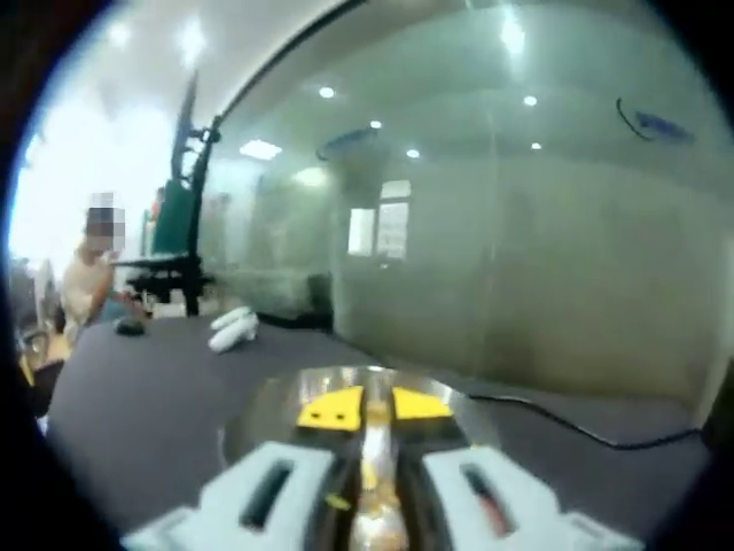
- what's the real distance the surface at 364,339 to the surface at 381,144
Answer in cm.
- 50.4 cm
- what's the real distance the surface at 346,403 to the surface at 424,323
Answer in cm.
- 42.4 cm
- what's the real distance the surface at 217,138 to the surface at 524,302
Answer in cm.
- 110.2 cm
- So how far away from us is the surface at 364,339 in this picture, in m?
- 0.622 m
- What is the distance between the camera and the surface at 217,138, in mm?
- 669 mm
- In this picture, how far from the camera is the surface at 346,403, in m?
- 0.095 m
